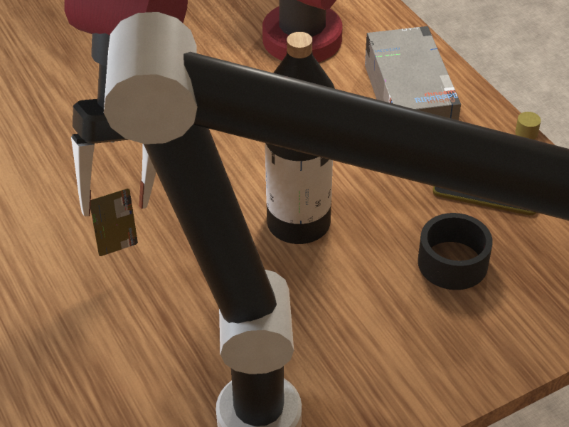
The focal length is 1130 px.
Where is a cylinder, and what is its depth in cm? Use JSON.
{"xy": [528, 125], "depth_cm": 165.3}
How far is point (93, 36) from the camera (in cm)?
131.3
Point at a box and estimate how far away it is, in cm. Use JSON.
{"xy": [410, 71], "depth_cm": 168.0}
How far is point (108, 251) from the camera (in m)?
1.459
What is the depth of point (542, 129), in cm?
290.7
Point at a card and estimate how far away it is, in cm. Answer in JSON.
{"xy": [114, 222], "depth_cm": 144.2}
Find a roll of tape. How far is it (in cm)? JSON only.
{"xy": [459, 233], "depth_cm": 151.8}
